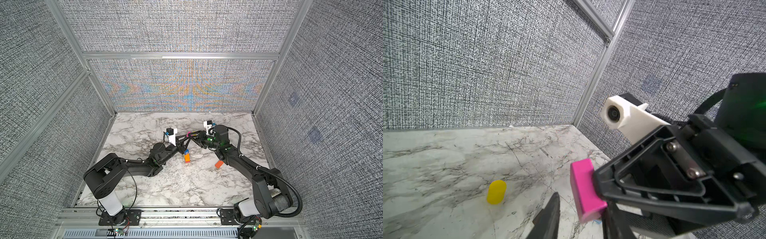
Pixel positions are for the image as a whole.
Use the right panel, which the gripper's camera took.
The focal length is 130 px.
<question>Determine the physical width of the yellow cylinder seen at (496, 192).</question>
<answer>roughly 3.0 cm</answer>
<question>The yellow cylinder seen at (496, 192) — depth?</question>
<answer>roughly 25.3 cm</answer>
